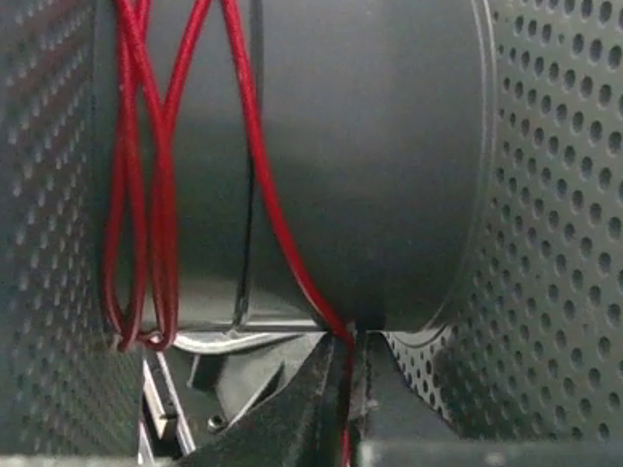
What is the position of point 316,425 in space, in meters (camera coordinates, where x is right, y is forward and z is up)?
(0.001, 0.102, -0.028)

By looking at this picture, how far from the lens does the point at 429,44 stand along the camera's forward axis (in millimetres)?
139

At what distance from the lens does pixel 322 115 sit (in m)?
0.14

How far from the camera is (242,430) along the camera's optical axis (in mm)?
92

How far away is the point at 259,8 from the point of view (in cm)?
13.7

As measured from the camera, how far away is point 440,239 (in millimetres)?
143

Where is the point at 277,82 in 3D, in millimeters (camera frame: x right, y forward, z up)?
(-6, 136, 29)

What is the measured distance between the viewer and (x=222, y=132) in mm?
137

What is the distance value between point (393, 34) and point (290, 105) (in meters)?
0.03

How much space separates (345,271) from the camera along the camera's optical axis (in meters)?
0.14

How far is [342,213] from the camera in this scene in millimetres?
140

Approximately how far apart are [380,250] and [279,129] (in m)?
0.03

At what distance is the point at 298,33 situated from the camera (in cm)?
13.7

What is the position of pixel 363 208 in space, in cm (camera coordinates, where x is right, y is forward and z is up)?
(1.1, 14.0, 0.5)
